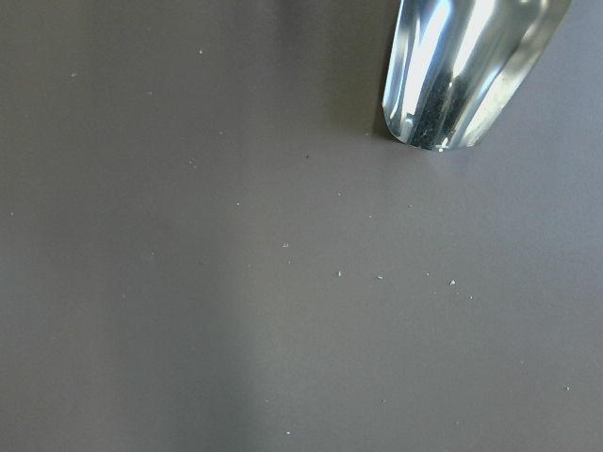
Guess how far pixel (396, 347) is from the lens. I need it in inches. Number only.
12.3
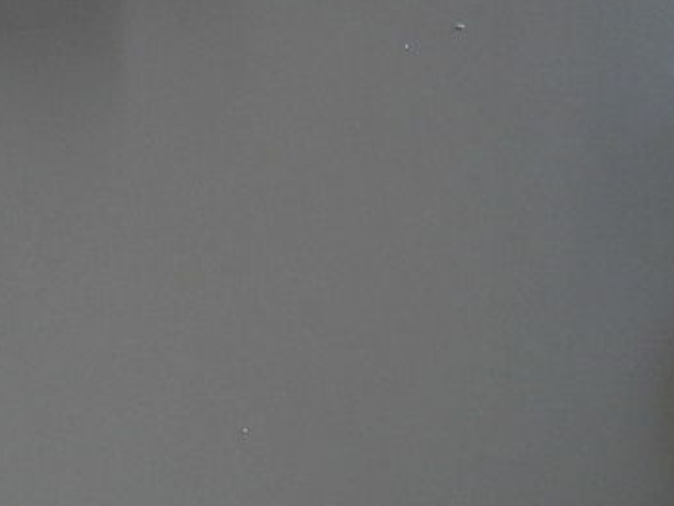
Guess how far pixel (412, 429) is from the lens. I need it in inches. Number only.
13.0
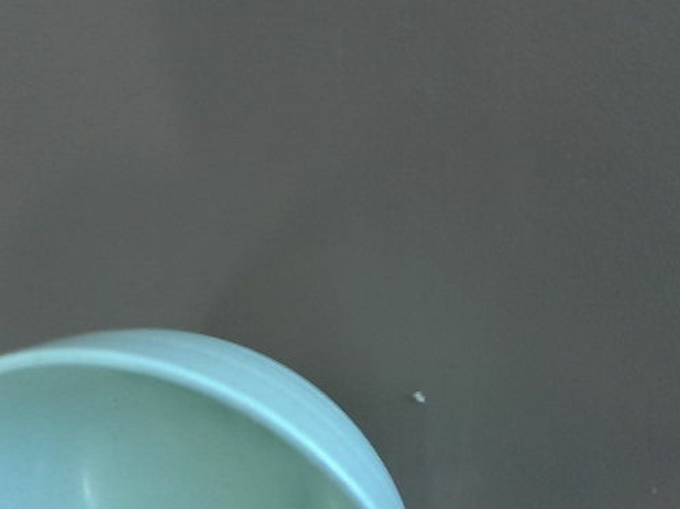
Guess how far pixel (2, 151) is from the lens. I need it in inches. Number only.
8.0
